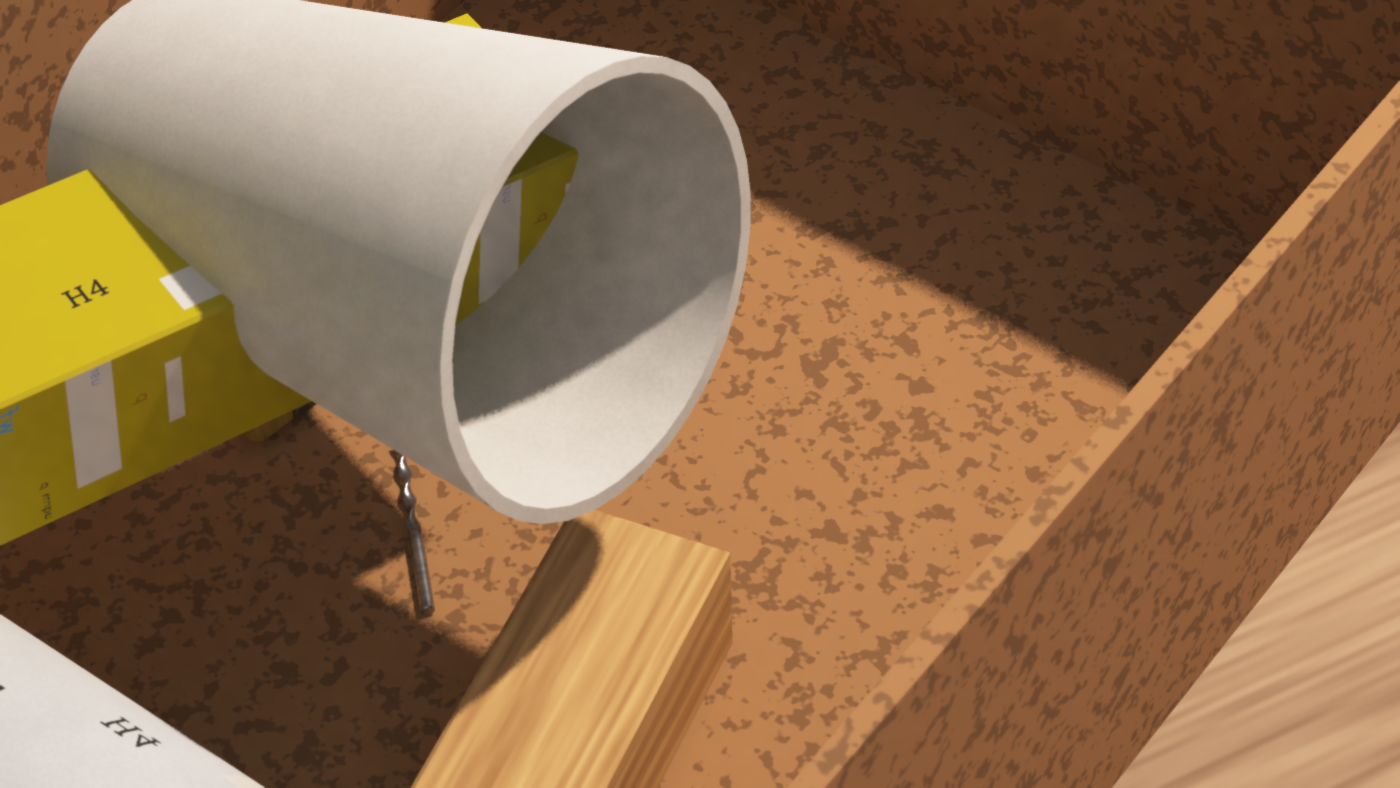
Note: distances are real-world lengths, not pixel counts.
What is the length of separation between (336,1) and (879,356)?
156 mm

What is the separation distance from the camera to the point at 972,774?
0.55 m

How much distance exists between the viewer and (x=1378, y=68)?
2.197 ft

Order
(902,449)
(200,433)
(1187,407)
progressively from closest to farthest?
1. (1187,407)
2. (200,433)
3. (902,449)

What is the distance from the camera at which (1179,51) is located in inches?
27.71

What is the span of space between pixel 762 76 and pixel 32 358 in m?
0.25

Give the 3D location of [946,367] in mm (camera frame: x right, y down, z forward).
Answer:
(55, -6, 704)

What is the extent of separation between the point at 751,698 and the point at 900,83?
0.613ft

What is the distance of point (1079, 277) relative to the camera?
0.72 metres

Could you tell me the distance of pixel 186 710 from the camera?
0.65 m

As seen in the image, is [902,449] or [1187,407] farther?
[902,449]

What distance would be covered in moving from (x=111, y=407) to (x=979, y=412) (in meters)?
0.21

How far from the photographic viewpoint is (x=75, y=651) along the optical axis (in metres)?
0.66

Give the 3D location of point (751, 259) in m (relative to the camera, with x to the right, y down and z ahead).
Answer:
(0.012, -0.031, 0.728)

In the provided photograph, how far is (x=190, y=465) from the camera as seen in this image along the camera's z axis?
690mm

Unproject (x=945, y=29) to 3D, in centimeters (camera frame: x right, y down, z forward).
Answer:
(5.8, -8.7, 74.8)

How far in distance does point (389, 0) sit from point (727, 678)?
20.7cm

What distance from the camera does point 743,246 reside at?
0.60m

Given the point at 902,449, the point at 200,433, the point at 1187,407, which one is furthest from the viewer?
the point at 902,449

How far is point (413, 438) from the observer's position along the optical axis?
21.93 inches

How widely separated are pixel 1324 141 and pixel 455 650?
221 millimetres

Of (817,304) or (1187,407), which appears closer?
(1187,407)

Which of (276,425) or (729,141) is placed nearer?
(729,141)
